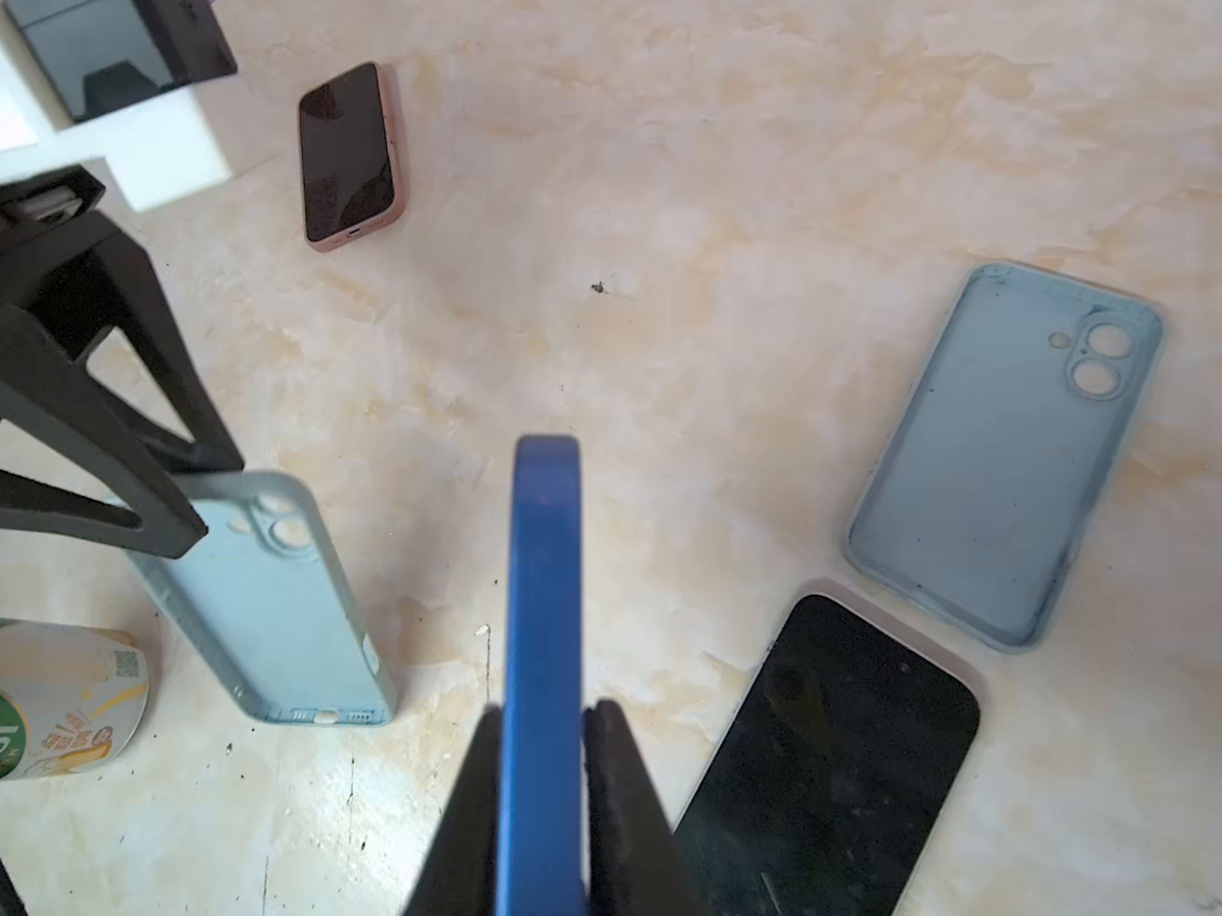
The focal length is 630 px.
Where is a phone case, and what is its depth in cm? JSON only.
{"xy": [1003, 447], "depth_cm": 26.3}
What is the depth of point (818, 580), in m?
0.267
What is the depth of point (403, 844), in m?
0.277
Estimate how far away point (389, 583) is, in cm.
32.8
